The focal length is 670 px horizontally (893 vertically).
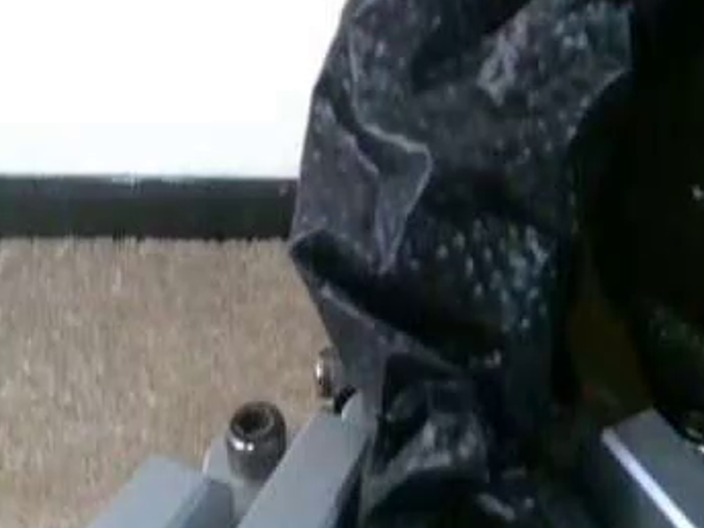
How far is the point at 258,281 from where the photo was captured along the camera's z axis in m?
0.517

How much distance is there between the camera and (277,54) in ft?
1.330

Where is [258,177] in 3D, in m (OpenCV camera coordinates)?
(-0.067, -0.048, 0.489)

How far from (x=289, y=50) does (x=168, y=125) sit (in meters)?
0.094

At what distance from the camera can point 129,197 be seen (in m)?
0.476

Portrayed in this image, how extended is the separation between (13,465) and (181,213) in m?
0.167

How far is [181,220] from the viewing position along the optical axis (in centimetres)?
50.1

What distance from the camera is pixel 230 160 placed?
0.472 m

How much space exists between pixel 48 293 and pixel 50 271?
0.013 meters

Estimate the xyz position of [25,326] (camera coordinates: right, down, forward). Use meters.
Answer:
(-0.226, 0.032, 0.465)

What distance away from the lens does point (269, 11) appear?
38.0cm

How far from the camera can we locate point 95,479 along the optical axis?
43.9 cm

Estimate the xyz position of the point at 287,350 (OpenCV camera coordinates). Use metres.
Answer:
(-0.047, 0.049, 0.503)

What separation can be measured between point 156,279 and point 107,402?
0.077 m

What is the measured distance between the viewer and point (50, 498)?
1.403 ft

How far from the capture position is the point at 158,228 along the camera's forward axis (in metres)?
0.501
